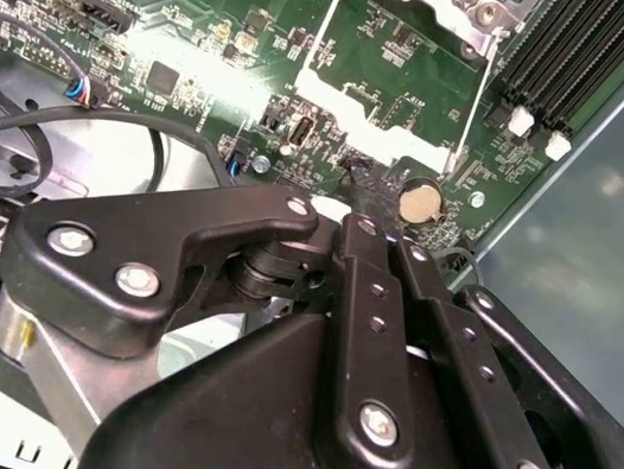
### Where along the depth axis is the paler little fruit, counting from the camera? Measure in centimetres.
not in the image

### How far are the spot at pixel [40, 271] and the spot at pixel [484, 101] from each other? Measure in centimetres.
17.8 cm

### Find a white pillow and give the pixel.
not in the image

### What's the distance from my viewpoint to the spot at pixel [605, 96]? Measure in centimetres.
18.9 cm

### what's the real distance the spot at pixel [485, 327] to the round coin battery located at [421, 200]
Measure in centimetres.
10.9 cm

